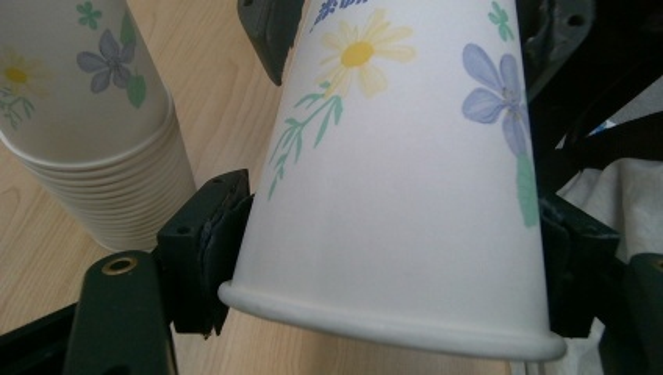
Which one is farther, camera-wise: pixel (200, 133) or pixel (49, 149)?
Pixel (200, 133), it's more distant.
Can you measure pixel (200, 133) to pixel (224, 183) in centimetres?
Roughly 21.1 centimeters in a straight line.
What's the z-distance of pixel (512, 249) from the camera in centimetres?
Maybe 6.2 centimeters.
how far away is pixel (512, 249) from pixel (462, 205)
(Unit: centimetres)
1.3 centimeters or so.
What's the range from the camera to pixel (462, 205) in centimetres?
Its depth is about 6.1 centimeters.
